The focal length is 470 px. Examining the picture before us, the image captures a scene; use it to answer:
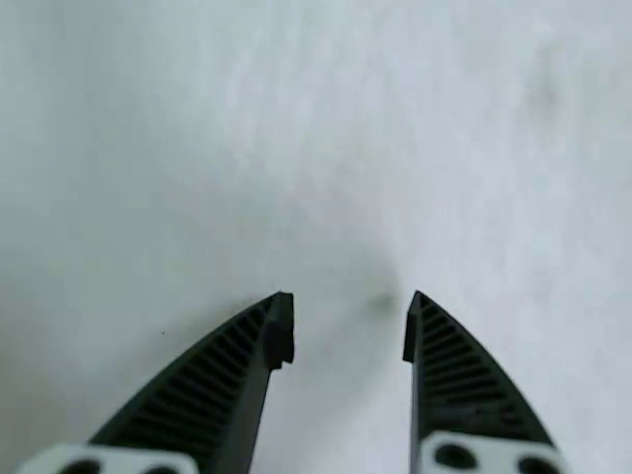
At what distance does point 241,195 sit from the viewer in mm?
134

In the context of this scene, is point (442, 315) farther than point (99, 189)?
No

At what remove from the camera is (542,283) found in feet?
0.415

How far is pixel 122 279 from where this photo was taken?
0.140 m

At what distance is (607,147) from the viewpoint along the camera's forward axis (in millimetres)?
122

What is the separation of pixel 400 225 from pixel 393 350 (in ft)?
0.116

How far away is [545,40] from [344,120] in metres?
0.055

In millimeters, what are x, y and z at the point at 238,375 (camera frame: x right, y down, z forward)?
(-17, 30, 101)

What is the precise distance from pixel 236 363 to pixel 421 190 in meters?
0.067

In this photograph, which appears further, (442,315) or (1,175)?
(1,175)

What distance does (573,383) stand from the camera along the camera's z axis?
5.01 inches

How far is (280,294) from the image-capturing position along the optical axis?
0.125 m

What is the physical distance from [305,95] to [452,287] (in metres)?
0.067

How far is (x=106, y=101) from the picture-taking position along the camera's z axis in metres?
0.138

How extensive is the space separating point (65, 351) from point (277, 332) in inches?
2.87

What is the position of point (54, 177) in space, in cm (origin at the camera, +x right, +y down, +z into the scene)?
(-7.8, -1.8, 14.1)

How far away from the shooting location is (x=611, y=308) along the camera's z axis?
0.125 m

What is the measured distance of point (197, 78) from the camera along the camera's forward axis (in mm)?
134

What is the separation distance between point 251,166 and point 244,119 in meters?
0.013

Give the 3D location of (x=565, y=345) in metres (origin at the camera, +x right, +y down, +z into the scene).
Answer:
(0.067, 0.029, 0.127)

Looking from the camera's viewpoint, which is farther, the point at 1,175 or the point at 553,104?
the point at 1,175
